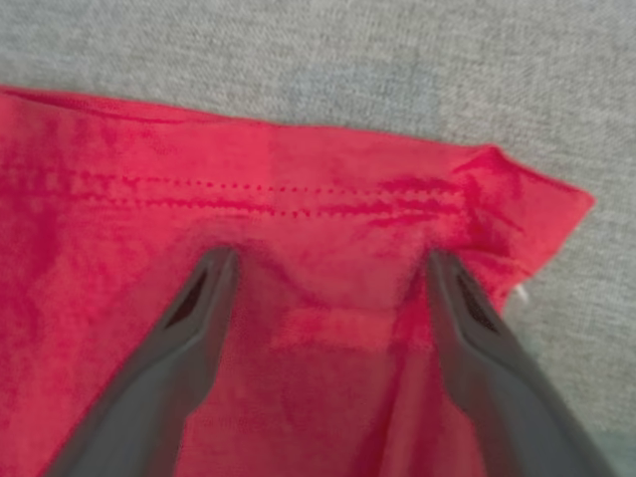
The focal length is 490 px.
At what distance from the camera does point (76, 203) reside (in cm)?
12.1

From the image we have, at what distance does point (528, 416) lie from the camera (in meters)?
0.070

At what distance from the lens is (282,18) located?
12.3 centimetres

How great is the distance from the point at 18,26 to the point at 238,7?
6.1 centimetres

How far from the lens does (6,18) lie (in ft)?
0.417

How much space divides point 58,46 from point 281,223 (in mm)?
80

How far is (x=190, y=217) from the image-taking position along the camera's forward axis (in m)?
0.120

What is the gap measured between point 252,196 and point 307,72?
1.37 inches

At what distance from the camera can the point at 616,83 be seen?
115mm

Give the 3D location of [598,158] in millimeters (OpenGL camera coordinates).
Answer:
(65, 19, -113)

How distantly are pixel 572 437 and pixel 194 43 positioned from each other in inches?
4.65

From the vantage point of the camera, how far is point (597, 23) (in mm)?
116

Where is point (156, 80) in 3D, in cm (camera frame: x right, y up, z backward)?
(-4.4, 4.3, -13.0)

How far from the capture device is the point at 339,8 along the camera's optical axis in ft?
0.400

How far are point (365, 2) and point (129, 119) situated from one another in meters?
0.068

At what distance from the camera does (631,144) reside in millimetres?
113

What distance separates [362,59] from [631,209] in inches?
2.84

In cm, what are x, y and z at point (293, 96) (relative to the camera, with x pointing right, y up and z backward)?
(-0.6, 3.7, -12.4)
